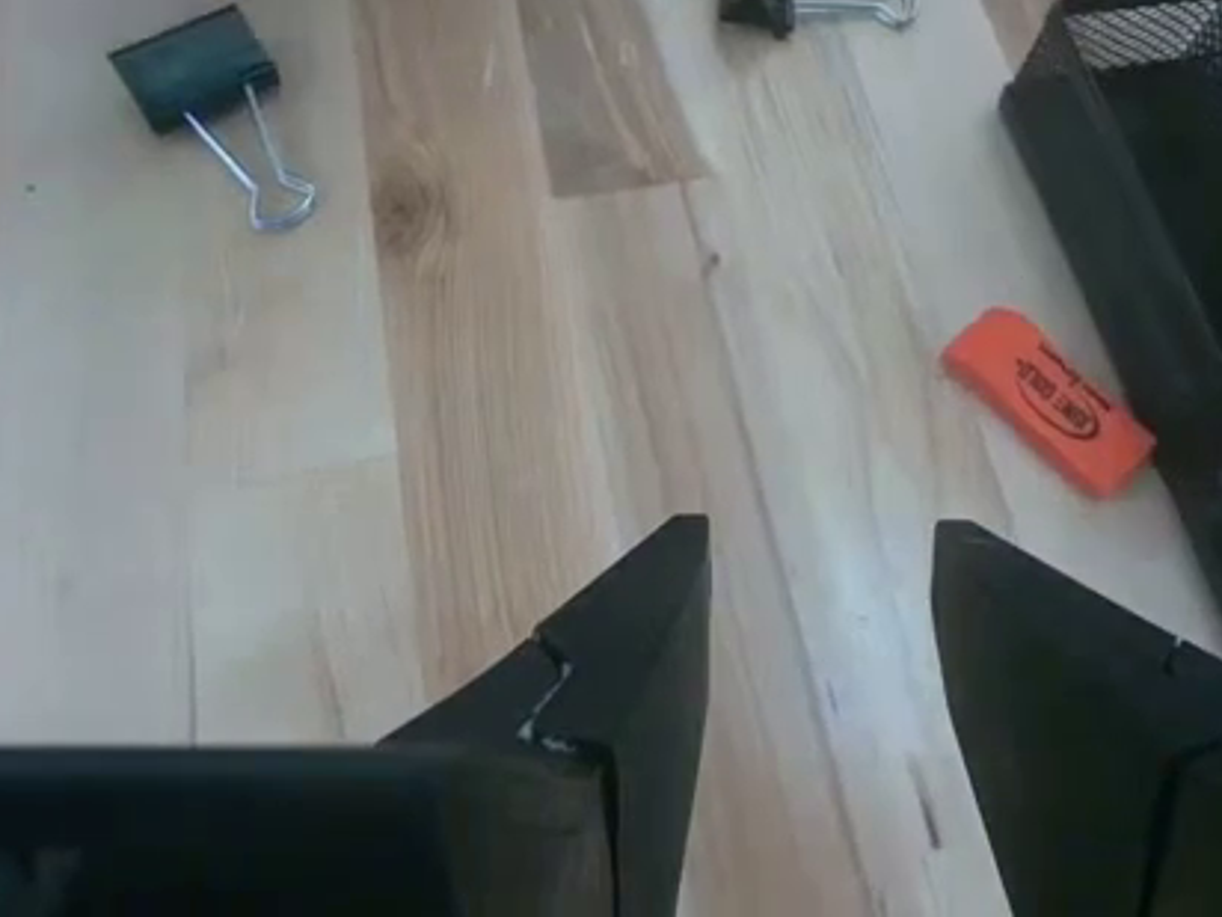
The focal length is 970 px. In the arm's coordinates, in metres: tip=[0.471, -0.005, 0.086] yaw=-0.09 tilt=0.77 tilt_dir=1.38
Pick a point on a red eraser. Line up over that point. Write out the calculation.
Red eraser: at (1051, 399)
Going straight down, the gripper lands at: (737, 668)
Gap right in the image ~ 0.073 m
Gap up in the image ~ 0.062 m
Image right, in the arm's axes = (cos(yaw), sin(yaw)) = (cos(-0.09), sin(-0.09)) = (0.996, -0.090)
Image up, in the arm's axes = (-sin(yaw), cos(yaw)) = (0.090, 0.996)
Move = gap right * image right + gap up * image up = 0.073 * (0.996, -0.090) + 0.062 * (0.090, 0.996) = (0.078, 0.055) m
Goal = tip + move = (0.471, -0.005) + (0.078, 0.055) = (0.549, 0.050) m
Length of the move = sqrt(0.078**2 + 0.055**2) = 0.095 m
Lined up before the move (within 0.02 m)? 0.095 >= 0.02, so no
